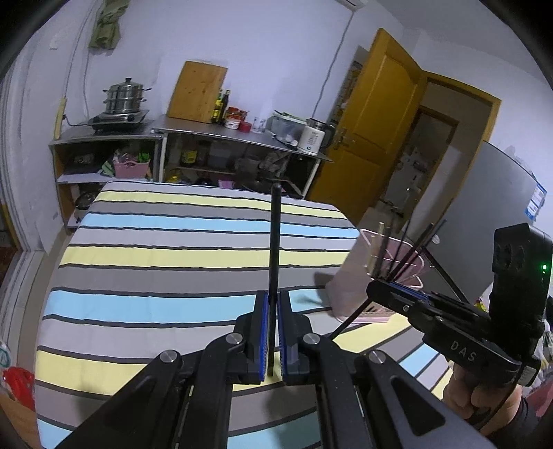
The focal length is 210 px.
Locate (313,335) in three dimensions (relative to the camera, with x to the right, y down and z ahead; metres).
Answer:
(0.016, 0.039, 0.080)

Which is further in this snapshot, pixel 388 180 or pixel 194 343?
pixel 388 180

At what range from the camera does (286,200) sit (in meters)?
0.666

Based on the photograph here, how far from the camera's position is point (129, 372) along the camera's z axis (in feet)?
0.573

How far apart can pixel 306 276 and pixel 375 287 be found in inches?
10.19

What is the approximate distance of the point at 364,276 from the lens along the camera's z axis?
30.6cm

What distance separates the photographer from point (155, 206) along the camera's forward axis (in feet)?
1.410

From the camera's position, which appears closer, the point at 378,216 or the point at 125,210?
the point at 125,210

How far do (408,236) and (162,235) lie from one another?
3.210 meters

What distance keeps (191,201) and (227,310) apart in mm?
305

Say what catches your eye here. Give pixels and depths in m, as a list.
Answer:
- holder (348, 276): 0.349 m
- striped tablecloth (156, 255): 0.328 m
- yellow door (380, 114): 1.337 m
- black chopstick (274, 234): 0.098 m

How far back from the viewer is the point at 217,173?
1488 millimetres

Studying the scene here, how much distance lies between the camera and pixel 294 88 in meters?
1.351

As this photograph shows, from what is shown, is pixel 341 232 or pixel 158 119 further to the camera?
pixel 158 119

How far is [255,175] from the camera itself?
1.511 metres

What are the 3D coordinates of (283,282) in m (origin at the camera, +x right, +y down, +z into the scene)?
(0.017, 0.074, 0.379)

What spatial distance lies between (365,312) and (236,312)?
0.226 metres

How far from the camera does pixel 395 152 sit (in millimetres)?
1692
